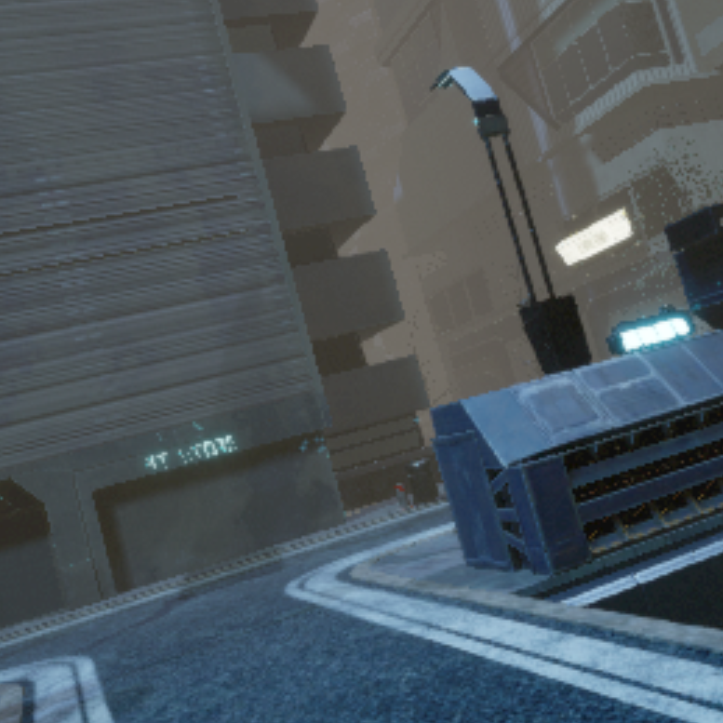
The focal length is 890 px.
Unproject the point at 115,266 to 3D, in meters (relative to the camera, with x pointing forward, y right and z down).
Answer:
(18.92, -5.26, -2.03)

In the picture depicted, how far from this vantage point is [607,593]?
354 inches

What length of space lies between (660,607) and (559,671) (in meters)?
3.32

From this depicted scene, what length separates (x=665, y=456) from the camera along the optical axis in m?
9.99

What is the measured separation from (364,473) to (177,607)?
30.7ft

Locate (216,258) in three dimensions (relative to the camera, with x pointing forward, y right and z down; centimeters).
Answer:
(1969, -324, -230)

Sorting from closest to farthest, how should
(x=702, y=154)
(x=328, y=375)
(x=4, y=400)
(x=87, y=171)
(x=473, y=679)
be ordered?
1. (x=473, y=679)
2. (x=4, y=400)
3. (x=87, y=171)
4. (x=328, y=375)
5. (x=702, y=154)

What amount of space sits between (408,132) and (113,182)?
37.2m

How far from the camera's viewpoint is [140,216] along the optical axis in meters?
19.3

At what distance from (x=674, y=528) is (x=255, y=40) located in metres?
19.3

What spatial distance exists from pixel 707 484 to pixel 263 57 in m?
18.1

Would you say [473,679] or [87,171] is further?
[87,171]

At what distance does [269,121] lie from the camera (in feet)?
78.4

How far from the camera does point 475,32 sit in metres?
45.1

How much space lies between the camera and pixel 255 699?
7.66 metres

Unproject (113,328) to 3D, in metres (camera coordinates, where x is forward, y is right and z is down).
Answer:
(18.70, -5.25, -0.72)

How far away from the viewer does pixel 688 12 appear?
119ft

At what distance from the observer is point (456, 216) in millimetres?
51102

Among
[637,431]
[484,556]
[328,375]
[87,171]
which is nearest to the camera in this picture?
[637,431]

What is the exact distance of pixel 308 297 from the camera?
23.5m

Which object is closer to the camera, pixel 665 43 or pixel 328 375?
pixel 328 375

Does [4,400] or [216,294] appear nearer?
[4,400]

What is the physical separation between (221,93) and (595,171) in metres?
23.3
